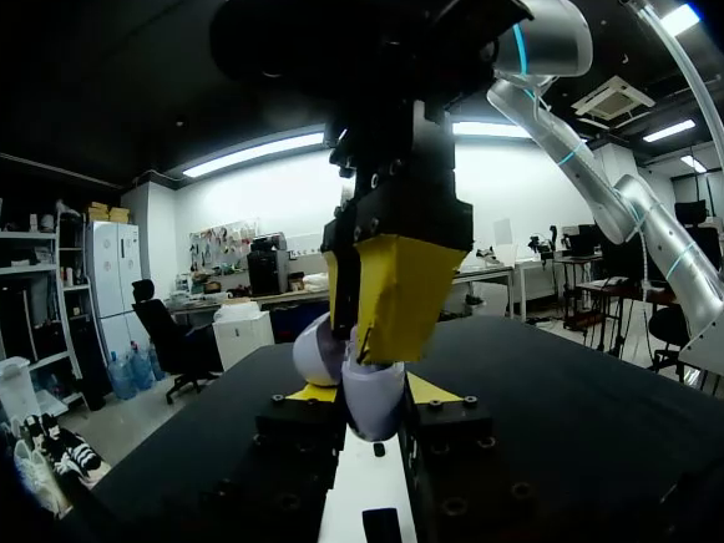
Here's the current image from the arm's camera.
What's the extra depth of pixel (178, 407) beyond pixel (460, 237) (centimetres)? 153 cm
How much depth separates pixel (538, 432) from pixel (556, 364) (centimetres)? 12 cm
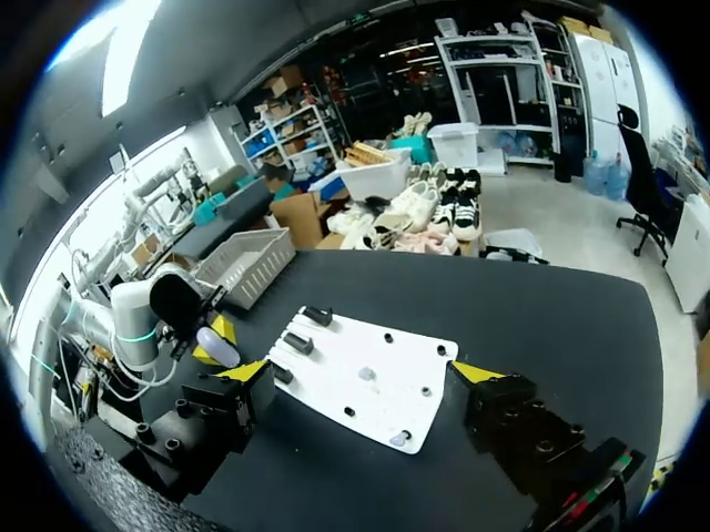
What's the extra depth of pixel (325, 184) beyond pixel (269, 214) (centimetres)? 64 cm
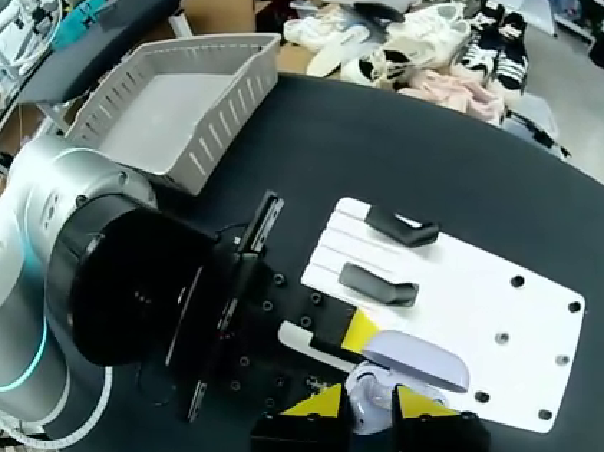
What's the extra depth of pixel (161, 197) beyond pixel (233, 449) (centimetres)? 14 cm
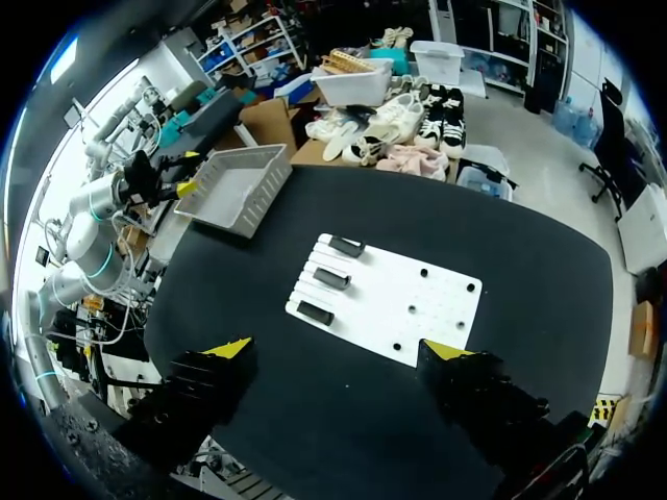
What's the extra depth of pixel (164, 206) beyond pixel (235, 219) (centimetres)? 175 cm
